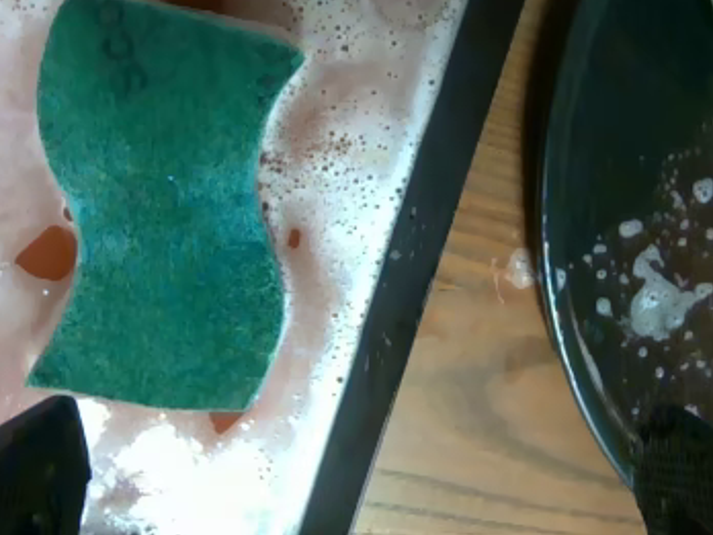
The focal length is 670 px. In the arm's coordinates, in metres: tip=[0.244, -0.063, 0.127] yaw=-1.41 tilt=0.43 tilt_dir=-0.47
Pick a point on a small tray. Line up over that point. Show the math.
Small tray: pixel (423, 203)
Going straight down, the gripper lands at: (263, 277)
Gap right in the image ≈ 0.058 m
Gap up in the image ≈ 0.018 m
Image right, in the arm's axes = (cos(yaw), sin(yaw)) = (cos(-1.41), sin(-1.41)) = (0.160, -0.987)
Image up, in the arm's axes = (-sin(yaw), cos(yaw)) = (0.987, 0.160)
Move = gap right × image right + gap up × image up = 0.058 × (0.160, -0.987) + 0.018 × (0.987, 0.160) = (0.027, -0.054) m
New position = tip + move = (0.244, -0.063) + (0.027, -0.054) = (0.271, -0.117) m
Distance to move = √(0.027² + (-0.054)²) = 0.060 m
Already lined up (within 0.02 m)? 0.060 ≥ 0.02, so no
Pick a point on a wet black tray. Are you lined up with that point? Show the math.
Wet black tray: pixel (572, 273)
Going straight down, the gripper lands at: (263, 277)
Gap right in the image ≈ 0.118 m
Gap up in the image ≈ -0.009 m
Image right, in the arm's axes = (cos(yaw), sin(yaw)) = (cos(-1.41), sin(-1.41)) = (0.160, -0.987)
Image up, in the arm's axes = (-sin(yaw), cos(yaw)) = (0.987, 0.160)
Move = gap right × image right + gap up × image up = 0.118 × (0.160, -0.987) + (-0.009) × (0.987, 0.160) = (0.010, -0.118) m
New position = tip + move = (0.244, -0.063) + (0.010, -0.118) = (0.254, -0.181) m
Distance to move = √(0.010² + (-0.118)²) = 0.118 m
Lined up (within 0.02 m)? 0.118 ≥ 0.02, so no
